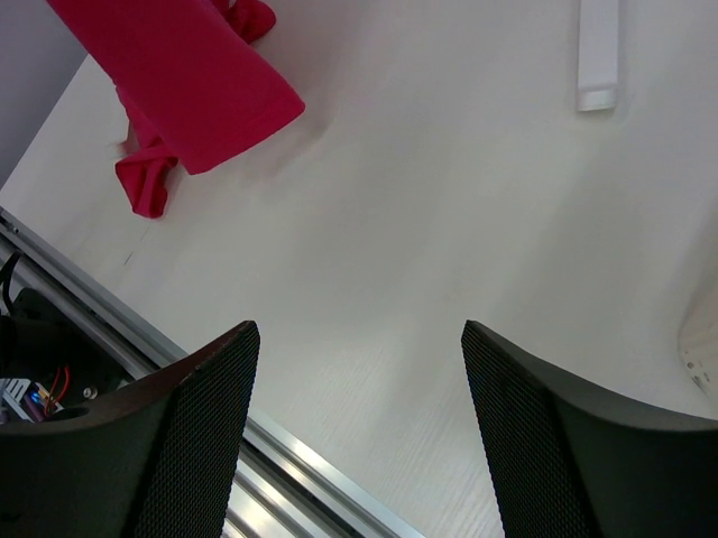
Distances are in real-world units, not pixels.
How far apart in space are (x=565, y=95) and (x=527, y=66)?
0.047 m

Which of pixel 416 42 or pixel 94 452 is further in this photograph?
pixel 416 42

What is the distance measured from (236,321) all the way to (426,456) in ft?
0.709

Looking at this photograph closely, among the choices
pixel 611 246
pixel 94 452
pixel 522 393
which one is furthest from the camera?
pixel 611 246

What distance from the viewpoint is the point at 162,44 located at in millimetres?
339

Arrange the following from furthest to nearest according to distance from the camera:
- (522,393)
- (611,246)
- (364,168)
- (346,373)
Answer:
1. (364,168)
2. (346,373)
3. (611,246)
4. (522,393)

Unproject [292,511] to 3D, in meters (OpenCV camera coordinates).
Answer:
(-0.059, 0.197, 0.361)

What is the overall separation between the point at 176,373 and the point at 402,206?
321 millimetres

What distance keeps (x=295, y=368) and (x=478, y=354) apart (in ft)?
0.935

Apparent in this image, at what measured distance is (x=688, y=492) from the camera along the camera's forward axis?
0.167 ft

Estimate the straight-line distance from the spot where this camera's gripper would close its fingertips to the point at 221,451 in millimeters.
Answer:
57

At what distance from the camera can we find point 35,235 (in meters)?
0.561

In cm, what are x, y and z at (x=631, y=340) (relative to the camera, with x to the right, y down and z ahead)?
(19.3, 4.8, 31.3)

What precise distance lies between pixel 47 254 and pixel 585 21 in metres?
0.638

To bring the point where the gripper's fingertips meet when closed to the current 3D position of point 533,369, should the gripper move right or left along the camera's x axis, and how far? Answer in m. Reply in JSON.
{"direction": "right", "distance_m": 0.040}

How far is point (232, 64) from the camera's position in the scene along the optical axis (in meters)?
0.361

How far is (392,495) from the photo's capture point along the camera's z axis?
34.0 centimetres

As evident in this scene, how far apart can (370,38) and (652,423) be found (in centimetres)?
48.2

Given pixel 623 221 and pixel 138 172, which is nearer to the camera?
pixel 623 221

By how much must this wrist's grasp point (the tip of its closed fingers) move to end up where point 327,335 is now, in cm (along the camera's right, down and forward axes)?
(-3.1, 3.6, 24.2)

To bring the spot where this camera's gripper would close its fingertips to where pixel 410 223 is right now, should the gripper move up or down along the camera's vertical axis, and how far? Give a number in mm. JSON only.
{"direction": "up", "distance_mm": 64}

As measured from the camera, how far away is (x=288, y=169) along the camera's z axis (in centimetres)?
45.2

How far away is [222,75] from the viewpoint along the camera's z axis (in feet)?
1.193

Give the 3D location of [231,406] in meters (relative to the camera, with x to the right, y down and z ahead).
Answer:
(-0.036, 0.036, 0.120)

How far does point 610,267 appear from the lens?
33.0 cm

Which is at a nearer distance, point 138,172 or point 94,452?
point 94,452

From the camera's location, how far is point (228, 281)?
0.441 metres
